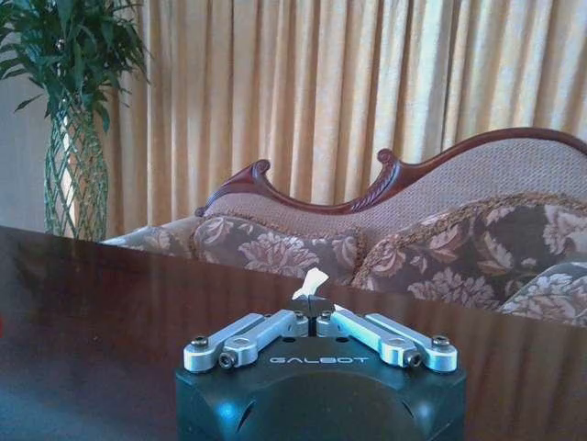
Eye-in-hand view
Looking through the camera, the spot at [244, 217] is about 1.51 meters away.
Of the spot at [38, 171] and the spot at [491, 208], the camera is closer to the spot at [491, 208].
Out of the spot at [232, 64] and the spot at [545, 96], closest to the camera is the spot at [545, 96].
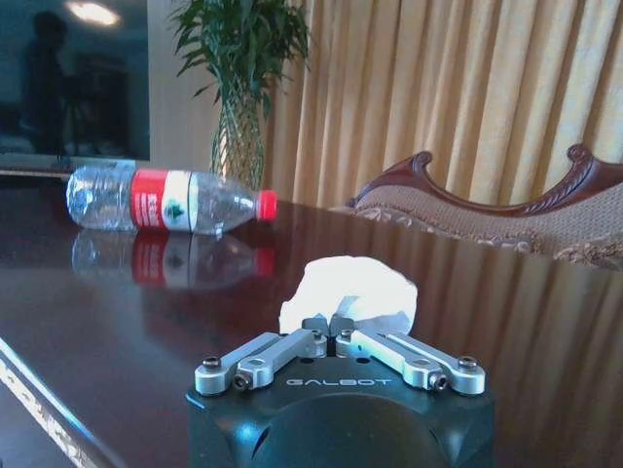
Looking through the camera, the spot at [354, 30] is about 2.28 meters away.
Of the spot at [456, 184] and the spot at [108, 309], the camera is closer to the spot at [108, 309].
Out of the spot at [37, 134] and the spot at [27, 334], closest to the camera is the spot at [27, 334].
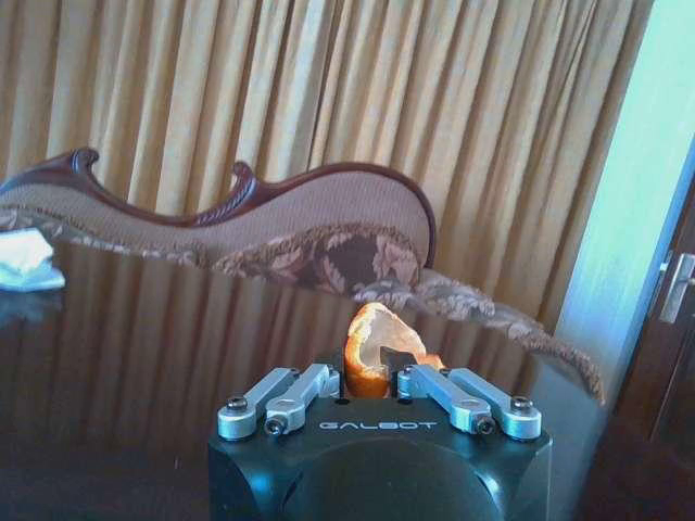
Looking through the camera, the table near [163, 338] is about 0.27 meters away.
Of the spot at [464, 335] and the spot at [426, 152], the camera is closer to the spot at [464, 335].
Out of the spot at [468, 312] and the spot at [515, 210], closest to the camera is the spot at [468, 312].
